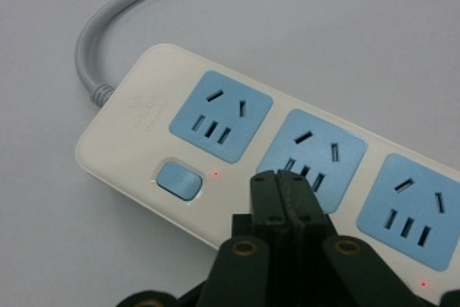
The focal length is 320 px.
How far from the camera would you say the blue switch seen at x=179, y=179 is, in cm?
Approx. 12.6 cm
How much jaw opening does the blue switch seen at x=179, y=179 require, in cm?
Approx. 1.2 cm
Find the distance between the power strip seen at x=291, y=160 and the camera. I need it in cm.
Approx. 12.5 cm
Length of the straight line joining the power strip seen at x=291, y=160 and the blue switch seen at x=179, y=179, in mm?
Approx. 45 mm
